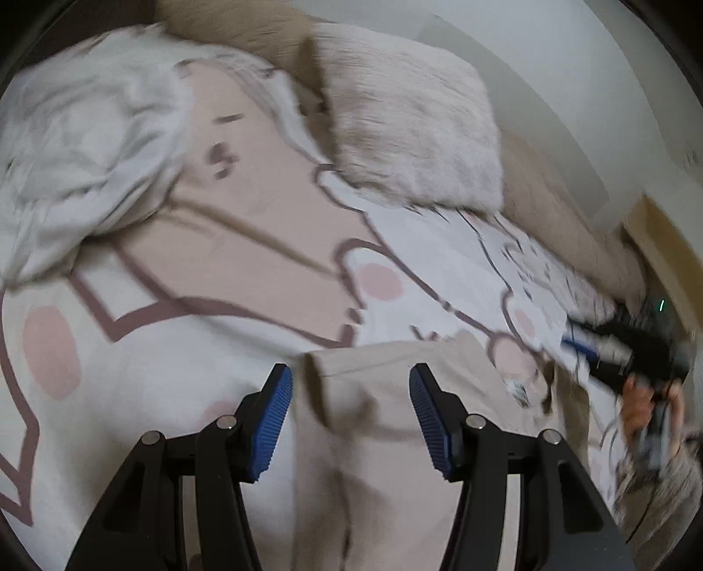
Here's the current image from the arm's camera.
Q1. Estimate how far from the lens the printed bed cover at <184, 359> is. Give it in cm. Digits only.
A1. 14.4

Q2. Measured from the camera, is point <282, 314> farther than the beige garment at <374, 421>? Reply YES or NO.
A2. YES

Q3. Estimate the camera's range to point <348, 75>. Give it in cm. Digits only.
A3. 30.0

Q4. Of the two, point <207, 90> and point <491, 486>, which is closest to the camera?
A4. point <491, 486>

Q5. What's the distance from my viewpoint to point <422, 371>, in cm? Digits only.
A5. 10.7

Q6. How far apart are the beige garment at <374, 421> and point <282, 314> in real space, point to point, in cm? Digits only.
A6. 9.9

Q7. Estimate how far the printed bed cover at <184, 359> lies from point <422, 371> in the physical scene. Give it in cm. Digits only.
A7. 13.9

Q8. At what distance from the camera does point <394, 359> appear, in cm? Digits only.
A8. 19.4

